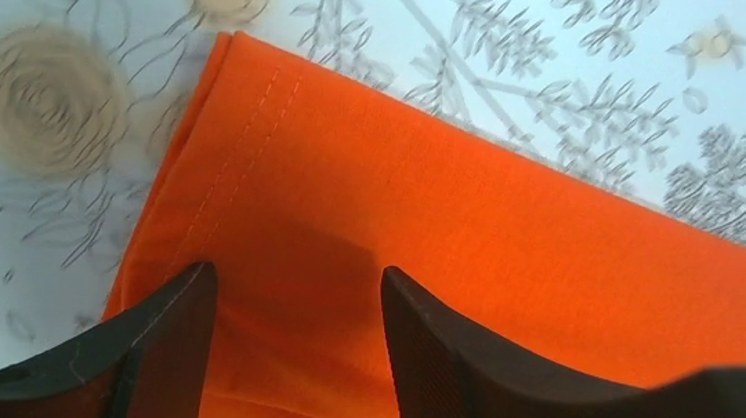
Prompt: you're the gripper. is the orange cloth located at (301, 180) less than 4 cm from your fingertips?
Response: Yes.

